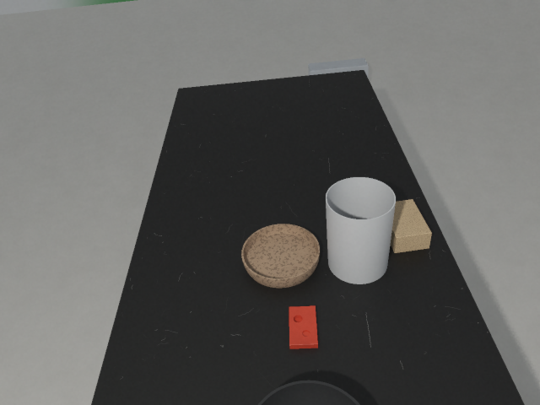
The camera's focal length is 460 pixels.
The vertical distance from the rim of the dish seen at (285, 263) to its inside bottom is 18 millimetres.
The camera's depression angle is 39 degrees.
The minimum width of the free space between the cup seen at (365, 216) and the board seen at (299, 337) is 68 millimetres.
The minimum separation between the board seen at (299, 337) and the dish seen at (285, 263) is 40 millimetres.
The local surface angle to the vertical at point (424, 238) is 1 degree.
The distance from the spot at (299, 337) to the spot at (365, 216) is 220 millimetres.
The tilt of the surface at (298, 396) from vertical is 18 degrees.
